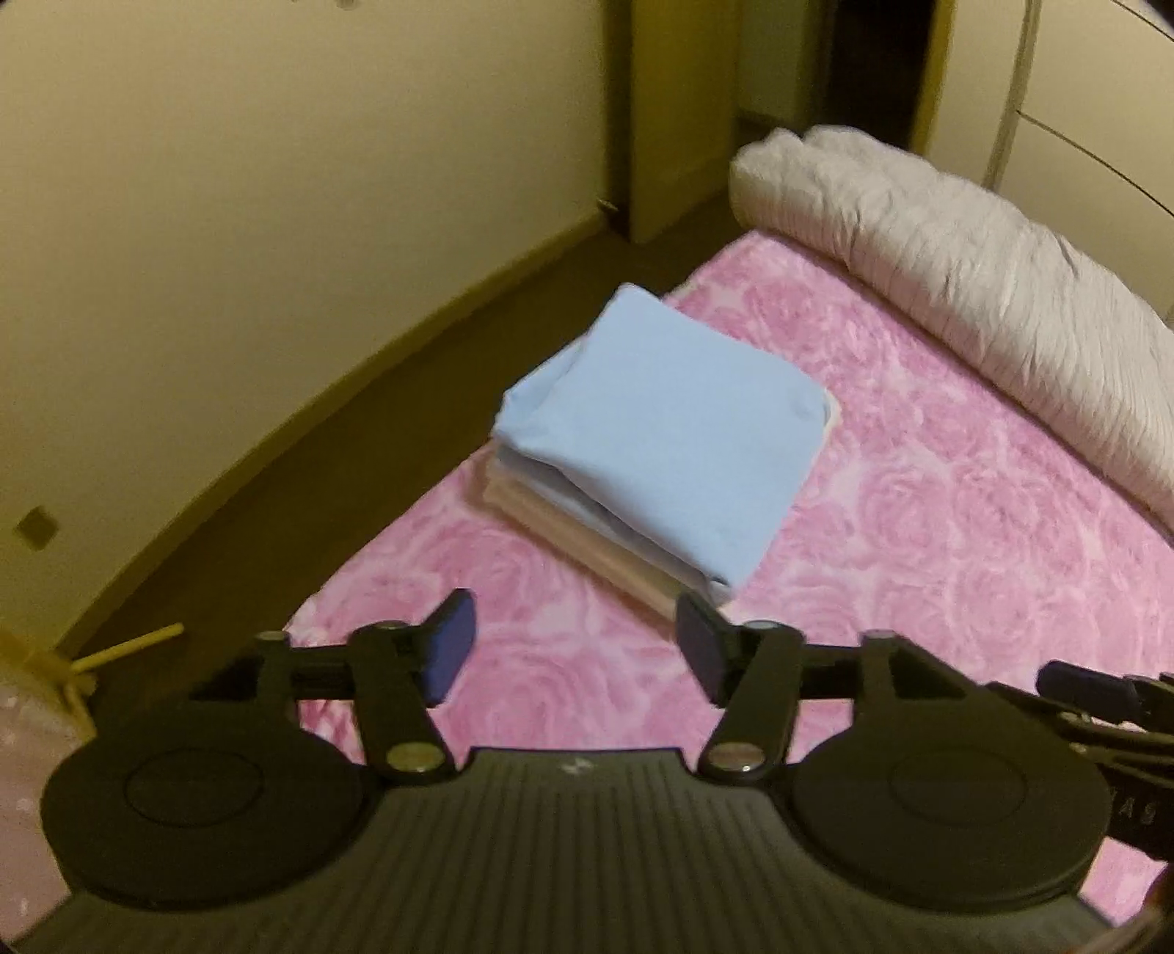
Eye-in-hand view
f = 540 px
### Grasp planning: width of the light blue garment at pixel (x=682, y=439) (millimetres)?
Width-wise, the light blue garment at pixel (x=682, y=439) comes in at 240 millimetres.

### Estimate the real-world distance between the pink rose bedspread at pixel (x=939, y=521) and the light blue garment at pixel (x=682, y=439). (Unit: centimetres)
Taking depth into account, the pink rose bedspread at pixel (x=939, y=521) and the light blue garment at pixel (x=682, y=439) are 33.3 centimetres apart.

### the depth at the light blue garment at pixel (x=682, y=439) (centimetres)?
The estimated depth of the light blue garment at pixel (x=682, y=439) from the camera is 42.8 centimetres.

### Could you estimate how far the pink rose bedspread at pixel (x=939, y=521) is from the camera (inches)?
The z-distance from the camera to the pink rose bedspread at pixel (x=939, y=521) is 19.6 inches.

